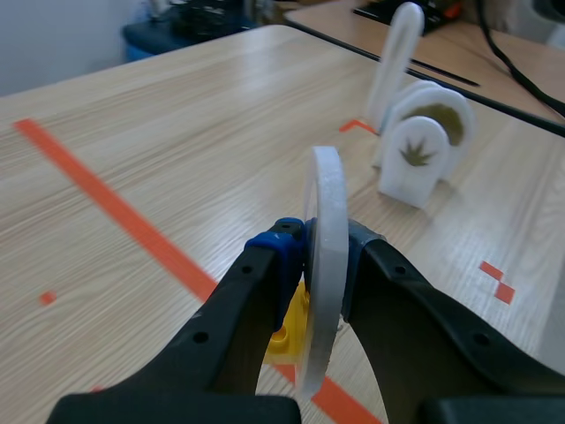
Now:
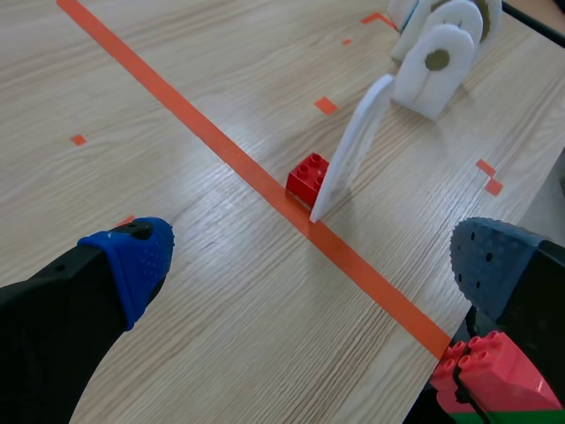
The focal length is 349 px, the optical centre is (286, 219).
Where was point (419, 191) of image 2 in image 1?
hidden
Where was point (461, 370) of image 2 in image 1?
out of view
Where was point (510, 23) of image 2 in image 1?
[485, 116]
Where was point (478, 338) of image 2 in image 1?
out of view
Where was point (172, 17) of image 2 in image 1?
[154, 151]
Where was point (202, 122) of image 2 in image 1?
[181, 260]
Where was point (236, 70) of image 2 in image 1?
[216, 197]
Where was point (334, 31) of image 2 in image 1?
[314, 143]
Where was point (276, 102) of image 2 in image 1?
[259, 226]
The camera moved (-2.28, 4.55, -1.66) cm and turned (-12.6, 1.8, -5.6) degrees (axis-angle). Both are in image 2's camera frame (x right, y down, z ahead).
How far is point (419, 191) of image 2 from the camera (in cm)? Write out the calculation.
In image 1: hidden, so can't triangulate
Depth ≈ 30.9 cm
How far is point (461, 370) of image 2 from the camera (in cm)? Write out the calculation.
In image 1: out of view, so can't triangulate
Depth ≈ 21.3 cm
